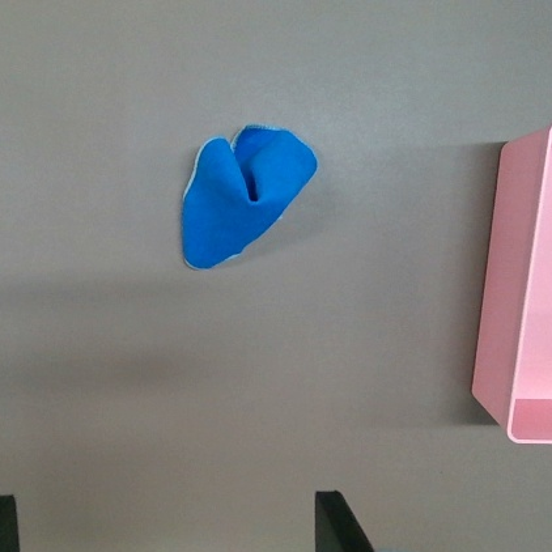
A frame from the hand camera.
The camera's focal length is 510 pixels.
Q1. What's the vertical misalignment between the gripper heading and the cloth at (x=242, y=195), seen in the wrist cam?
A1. 13.7 cm up.

